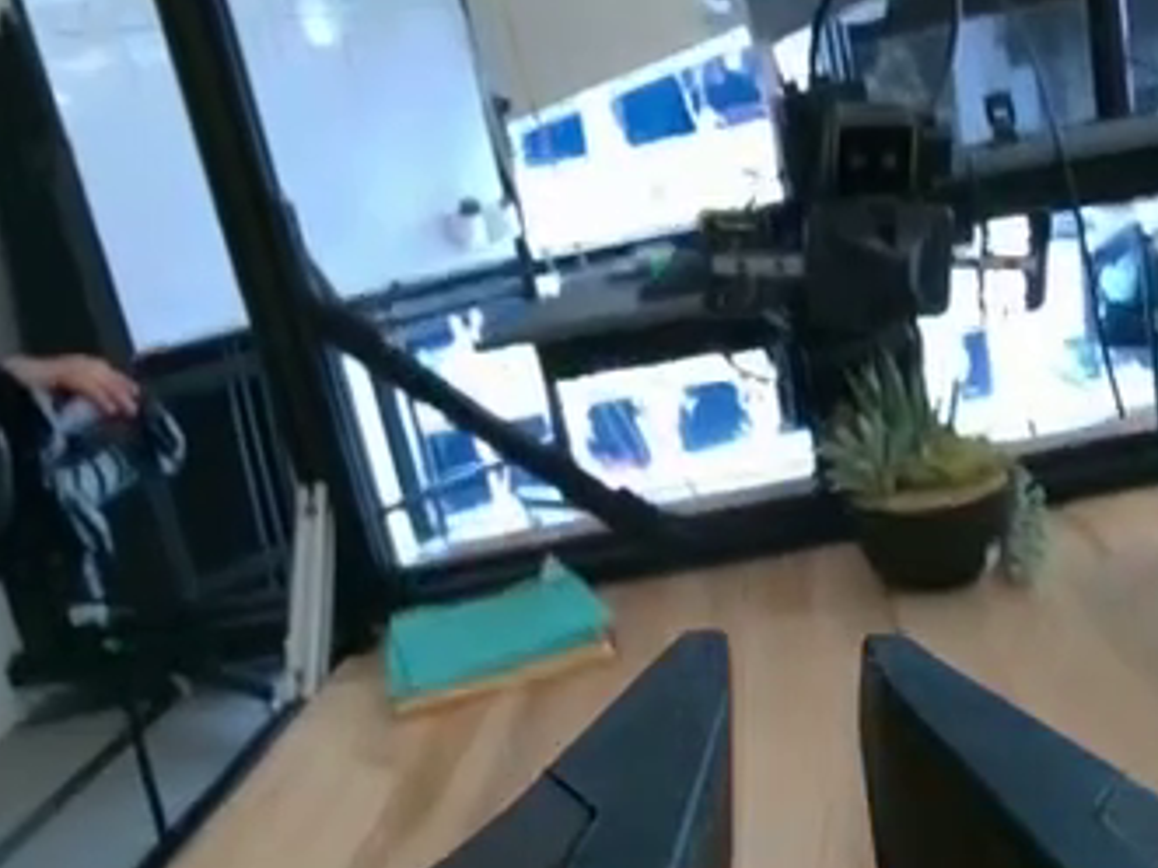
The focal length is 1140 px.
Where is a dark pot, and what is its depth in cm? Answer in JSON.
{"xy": [932, 530], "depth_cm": 63.6}
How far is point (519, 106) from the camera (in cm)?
349.0
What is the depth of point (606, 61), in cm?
345.5
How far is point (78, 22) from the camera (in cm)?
261.3
